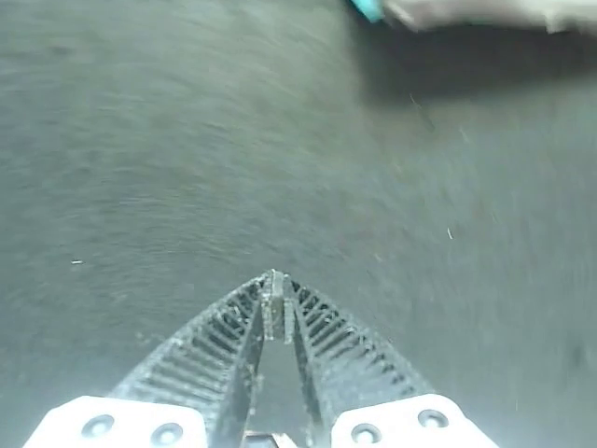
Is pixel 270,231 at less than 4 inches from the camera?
no
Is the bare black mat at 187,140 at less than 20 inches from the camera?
yes
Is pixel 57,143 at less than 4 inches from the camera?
no
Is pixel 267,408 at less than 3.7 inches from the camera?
no
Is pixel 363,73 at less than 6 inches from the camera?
no
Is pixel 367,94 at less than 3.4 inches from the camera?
no
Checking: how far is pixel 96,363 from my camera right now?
Looks like 7.7 inches.
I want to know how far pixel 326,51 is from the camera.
About 7.9 inches from the camera.
